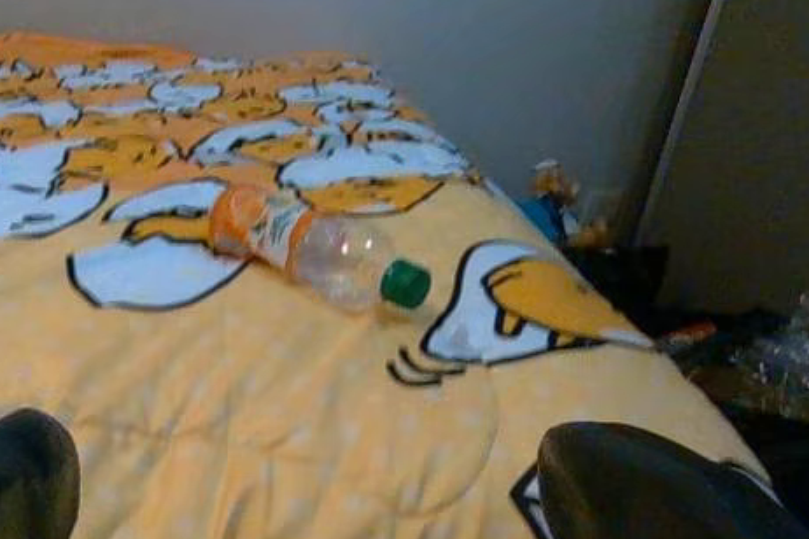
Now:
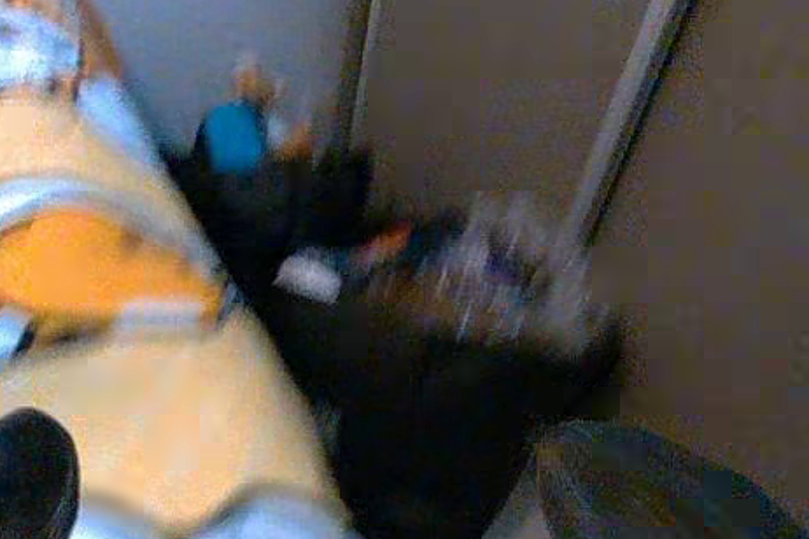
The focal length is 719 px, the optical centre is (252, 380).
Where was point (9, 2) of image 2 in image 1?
[401, 119]
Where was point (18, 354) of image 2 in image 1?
[550, 350]
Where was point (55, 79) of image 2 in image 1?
[469, 177]
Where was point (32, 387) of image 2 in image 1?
[566, 370]
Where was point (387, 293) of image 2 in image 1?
[696, 380]
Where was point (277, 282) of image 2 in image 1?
hidden
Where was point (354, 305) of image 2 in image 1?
hidden
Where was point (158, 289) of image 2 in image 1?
[617, 323]
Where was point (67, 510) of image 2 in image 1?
on the gripper
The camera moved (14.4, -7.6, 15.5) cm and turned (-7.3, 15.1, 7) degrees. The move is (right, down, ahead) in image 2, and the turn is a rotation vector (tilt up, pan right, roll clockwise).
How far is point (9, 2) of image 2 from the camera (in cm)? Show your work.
In image 1: (401, 119)
Lens distortion: small
Corrected for the turn = (401, 119) rotated by (7.3, -15.1, -7) degrees = (173, 9)
Disparity in x = 173 - 9 = 164 px
Pixels from centre = 173 - 252 = -79 px
Depth = (focal length · move right - pixels from centre · move ahead) / disparity = (719 · 14.4 - (-79) · 15.5) / 164 = (10353.6 - (-1224.5)) / 164 = 11578.1 / 164 = 70.6 cm
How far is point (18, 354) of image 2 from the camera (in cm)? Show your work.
In image 1: (550, 350)
Lens distortion: small
Corrected for the turn = (550, 350) rotated by (7.3, -15.1, -7) degrees = (338, 239)
Disparity in x = 338 - 18 = 320 px
Pixels from centre = 338 - 252 = 86 px
Depth = (focal length · move right - pixels from centre · move ahead) / disparity = (719 · 14.4 - 86 · 15.5) / 320 = (10353.6 - 1333) / 320 = 9020.6 / 320 = 28.2 cm
